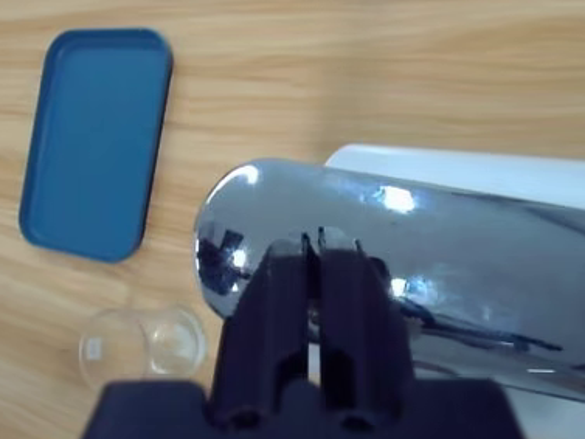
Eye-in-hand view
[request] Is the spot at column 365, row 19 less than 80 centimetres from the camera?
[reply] yes
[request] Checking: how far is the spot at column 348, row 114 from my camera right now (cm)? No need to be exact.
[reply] 40 centimetres
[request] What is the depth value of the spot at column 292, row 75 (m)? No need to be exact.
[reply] 0.42 metres
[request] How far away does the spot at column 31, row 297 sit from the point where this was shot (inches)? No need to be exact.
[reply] 20 inches
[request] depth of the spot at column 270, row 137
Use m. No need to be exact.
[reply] 0.42 metres
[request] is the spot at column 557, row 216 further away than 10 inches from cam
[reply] no
